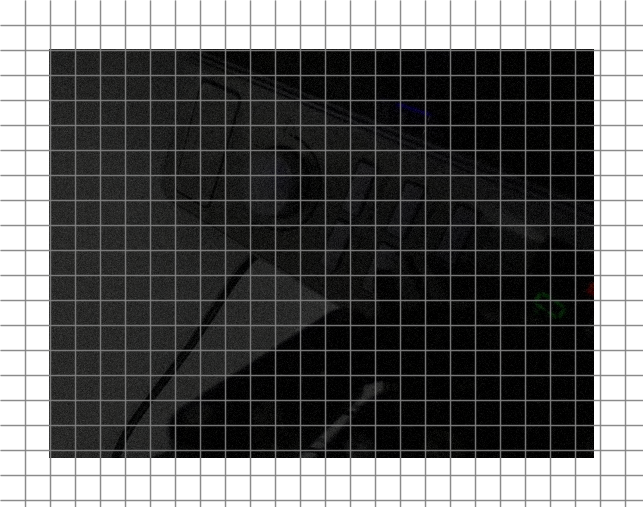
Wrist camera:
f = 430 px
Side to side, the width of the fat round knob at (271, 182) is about 1.3 inches.
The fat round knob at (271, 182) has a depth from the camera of 7.2 inches.
